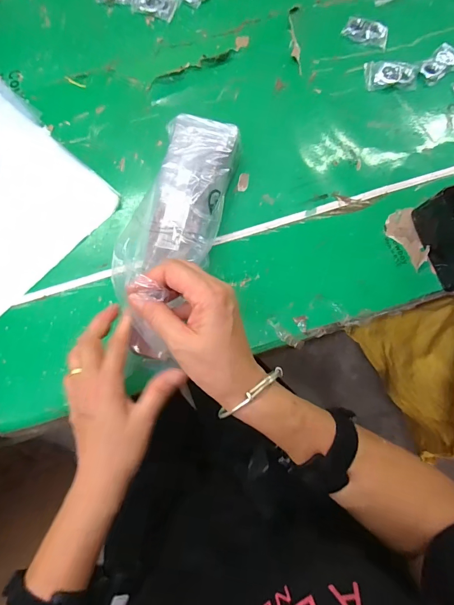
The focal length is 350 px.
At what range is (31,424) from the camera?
41.1 cm

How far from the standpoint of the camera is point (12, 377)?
1.385ft

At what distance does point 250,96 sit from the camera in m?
0.495

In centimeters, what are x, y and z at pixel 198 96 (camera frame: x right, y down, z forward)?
(-4.2, -29.9, 50.4)

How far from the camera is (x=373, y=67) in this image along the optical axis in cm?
49.6

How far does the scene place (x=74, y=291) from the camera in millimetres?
448

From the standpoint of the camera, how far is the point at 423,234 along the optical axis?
0.445m

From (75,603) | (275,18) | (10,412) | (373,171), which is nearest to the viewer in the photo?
(75,603)

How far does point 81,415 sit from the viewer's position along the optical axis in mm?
325

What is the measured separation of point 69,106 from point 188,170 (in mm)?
236

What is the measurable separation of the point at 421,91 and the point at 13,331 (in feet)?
2.101

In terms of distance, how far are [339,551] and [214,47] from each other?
65.1 centimetres

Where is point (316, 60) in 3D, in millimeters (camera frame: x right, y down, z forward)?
(130, -351, 505)

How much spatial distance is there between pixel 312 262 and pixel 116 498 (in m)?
0.337

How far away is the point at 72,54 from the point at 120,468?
0.585 m

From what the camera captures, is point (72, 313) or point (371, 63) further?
point (371, 63)

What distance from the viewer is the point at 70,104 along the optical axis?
1.663 ft

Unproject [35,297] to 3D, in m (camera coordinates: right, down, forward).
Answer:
(-0.246, -0.007, 0.445)

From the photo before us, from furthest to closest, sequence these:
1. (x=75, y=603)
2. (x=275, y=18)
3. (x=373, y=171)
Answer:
(x=275, y=18) > (x=373, y=171) > (x=75, y=603)

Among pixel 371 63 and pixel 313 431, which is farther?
pixel 371 63

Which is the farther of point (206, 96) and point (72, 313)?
point (206, 96)

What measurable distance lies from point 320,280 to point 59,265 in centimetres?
33.9

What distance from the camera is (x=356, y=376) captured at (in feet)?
3.322
